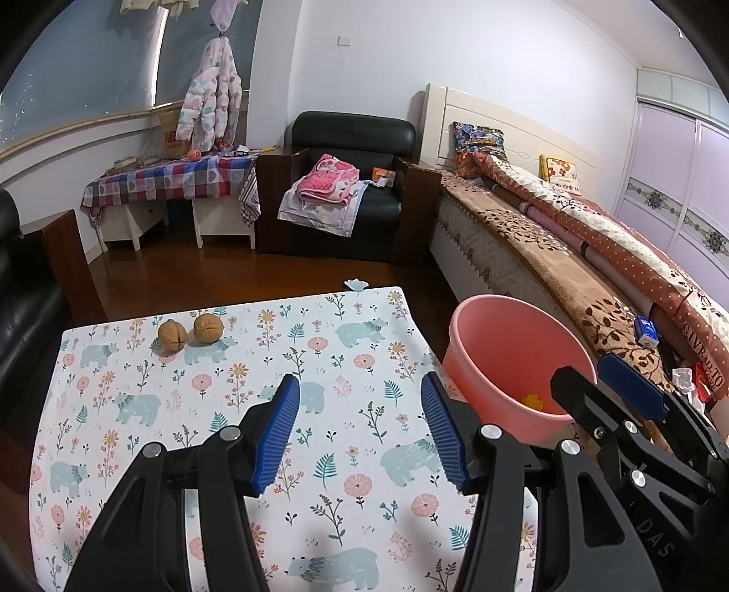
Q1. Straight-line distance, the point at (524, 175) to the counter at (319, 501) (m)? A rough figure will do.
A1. 1.59

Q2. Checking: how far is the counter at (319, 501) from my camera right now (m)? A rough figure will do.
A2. 0.18

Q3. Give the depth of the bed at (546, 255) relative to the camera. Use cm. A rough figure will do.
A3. 66

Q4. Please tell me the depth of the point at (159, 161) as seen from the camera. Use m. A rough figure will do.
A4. 1.25

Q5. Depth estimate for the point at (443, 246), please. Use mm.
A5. 1290

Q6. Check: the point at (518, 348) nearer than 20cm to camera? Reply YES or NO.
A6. NO.

